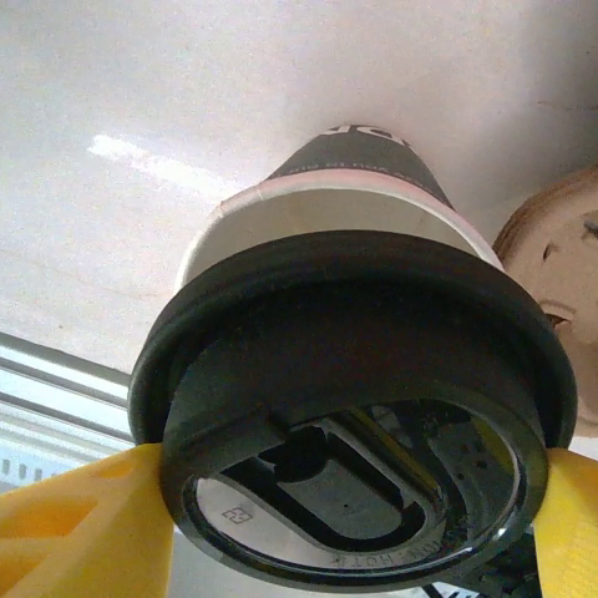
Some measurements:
> Operator here: in the gripper camera, should I jog up or down to aim at the lid at (353, 436)? Reply in plain English.
Up, in the camera frame.
